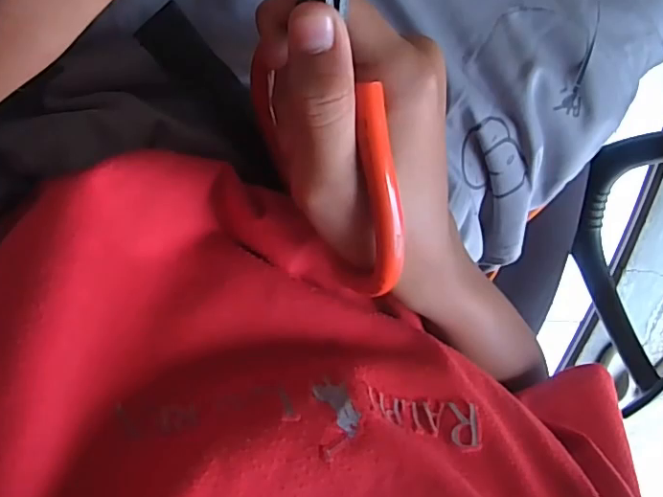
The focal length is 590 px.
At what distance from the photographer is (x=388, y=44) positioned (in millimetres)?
184

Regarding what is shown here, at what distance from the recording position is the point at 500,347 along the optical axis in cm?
31.9

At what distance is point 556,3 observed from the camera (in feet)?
1.026

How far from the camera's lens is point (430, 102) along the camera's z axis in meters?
0.195

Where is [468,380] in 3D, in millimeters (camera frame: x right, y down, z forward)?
(65, 62, 268)

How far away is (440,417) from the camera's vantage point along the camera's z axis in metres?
0.246

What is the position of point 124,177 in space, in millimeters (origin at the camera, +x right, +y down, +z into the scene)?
(-78, -26, 213)

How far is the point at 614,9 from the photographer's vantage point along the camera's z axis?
314mm

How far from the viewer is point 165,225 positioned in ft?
0.767

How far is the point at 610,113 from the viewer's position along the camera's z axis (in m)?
0.344

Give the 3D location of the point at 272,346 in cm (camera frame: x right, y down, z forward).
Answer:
(-2.4, 4.1, 24.0)

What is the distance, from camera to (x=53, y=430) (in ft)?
0.518
